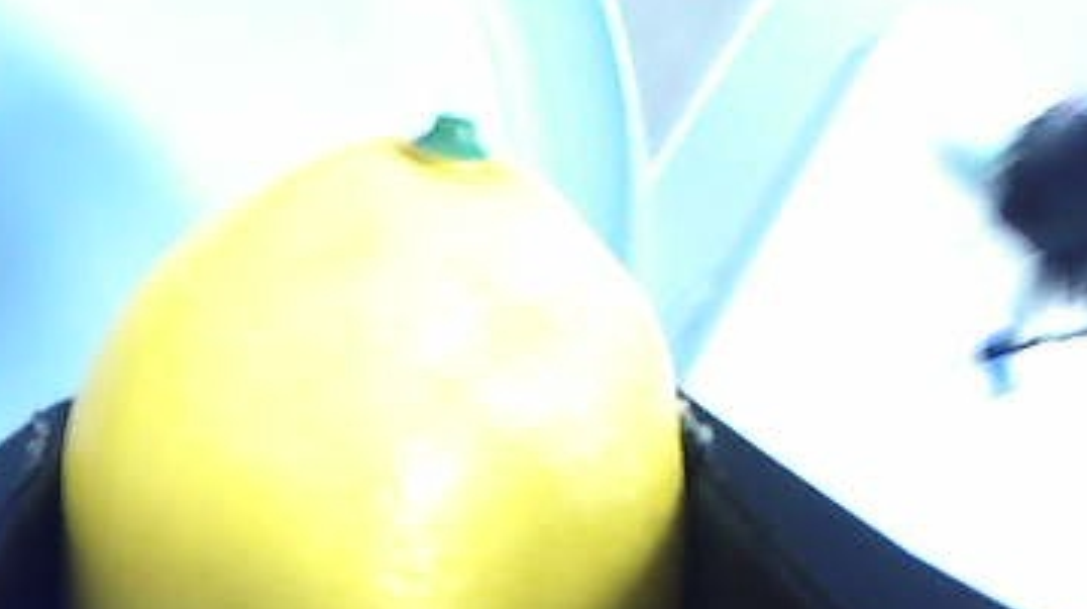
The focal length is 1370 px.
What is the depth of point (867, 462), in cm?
42.4
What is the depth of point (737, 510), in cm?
10.8
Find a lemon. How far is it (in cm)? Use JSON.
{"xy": [376, 449], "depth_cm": 9.7}
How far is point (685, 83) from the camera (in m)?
0.44
